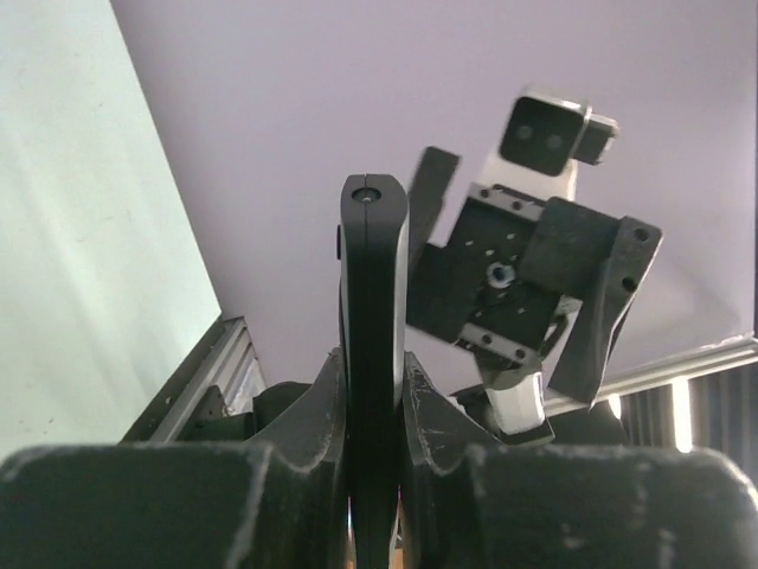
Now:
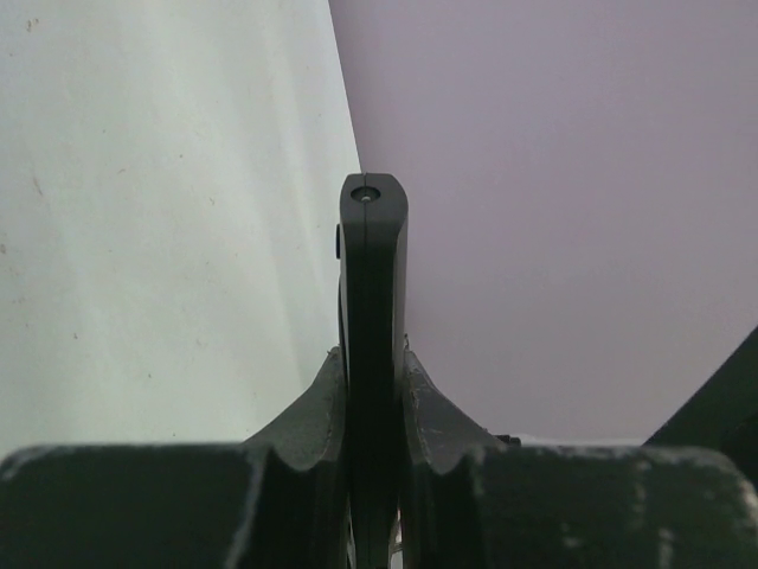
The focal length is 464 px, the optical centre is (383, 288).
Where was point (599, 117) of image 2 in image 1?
[389, 100]
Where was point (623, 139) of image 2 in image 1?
[412, 119]
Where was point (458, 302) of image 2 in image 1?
[289, 281]
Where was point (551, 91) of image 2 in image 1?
[344, 77]
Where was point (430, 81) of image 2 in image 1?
[229, 68]
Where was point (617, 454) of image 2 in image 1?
on the gripper
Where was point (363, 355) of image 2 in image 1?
on the gripper
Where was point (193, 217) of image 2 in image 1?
out of view
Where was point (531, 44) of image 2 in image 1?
[320, 33]
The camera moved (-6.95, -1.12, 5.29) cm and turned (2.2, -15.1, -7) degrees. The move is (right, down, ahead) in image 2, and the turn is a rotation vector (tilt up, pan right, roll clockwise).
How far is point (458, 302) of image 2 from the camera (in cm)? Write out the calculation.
Same point in image 1: (289, 281)
Lens distortion: small
With the camera's turn undone = (289, 281) rotated by (-2.2, 15.1, 7) degrees = (413, 295)
Shift in x = 413 − 458 = -45 px
Pixels from centre = 413 − 383 = 30 px
Depth = (focal length × move right − pixels from centre × move ahead) ÷ shift = (464 × (-6.95) − 30 × 5.29) ÷ (-45) = (-3224.8 − 158.7) ÷ (-45) = -3383.5 ÷ (-45) = 75.2 cm
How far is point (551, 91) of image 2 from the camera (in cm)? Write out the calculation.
Same point in image 1: (344, 77)
Lens distortion: small
With the camera's turn undone = (344, 77) rotated by (-2.2, 15.1, 7) degrees = (492, 99)
Shift in x = 492 − 551 = -59 px
Pixels from centre = 492 − 383 = 109 px
Depth = (focal length × move right − pixels from centre × move ahead) ÷ shift = (464 × (-6.95) − 109 × 5.29) ÷ (-59) = (-3224.8 − 576.61) ÷ (-59) = -3801.41 ÷ (-59) = 64.4 cm
